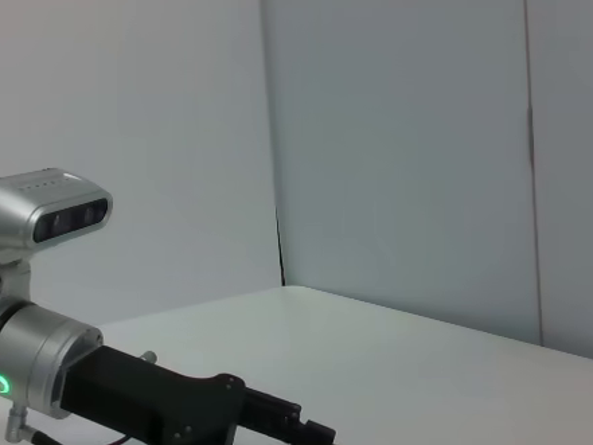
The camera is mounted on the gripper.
Q: Camera distance of pixel (x=19, y=343)? Use mm.
A: 446 mm
Q: Camera distance of pixel (x=358, y=348)? Use mm.
A: 738 mm
Q: Camera distance of pixel (x=241, y=367)? Use mm.
A: 708 mm
Q: Camera distance of pixel (x=313, y=352)? Use mm.
A: 738 mm
Q: Camera distance of pixel (x=530, y=270)? Use mm.
A: 718 mm
Q: Camera distance of pixel (x=295, y=381)? Use mm.
A: 665 mm
Q: More than 500 mm between the camera and pixel (x=539, y=315)? Write 1 for yes and 0 for no.
A: 1
